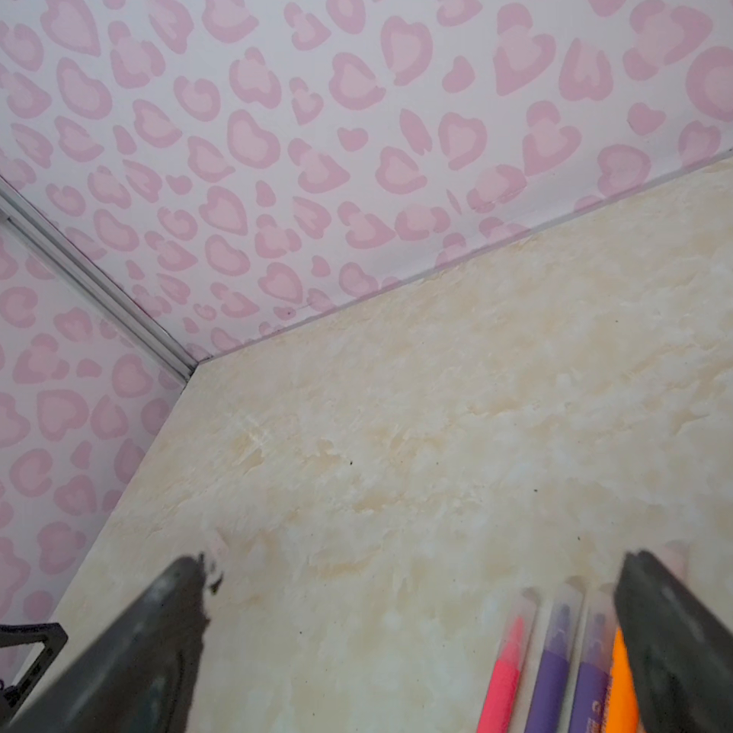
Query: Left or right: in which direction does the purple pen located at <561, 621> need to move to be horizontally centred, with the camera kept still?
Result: left
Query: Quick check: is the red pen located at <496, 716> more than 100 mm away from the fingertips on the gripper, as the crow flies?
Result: yes
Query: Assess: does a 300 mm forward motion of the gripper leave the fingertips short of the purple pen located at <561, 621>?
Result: no
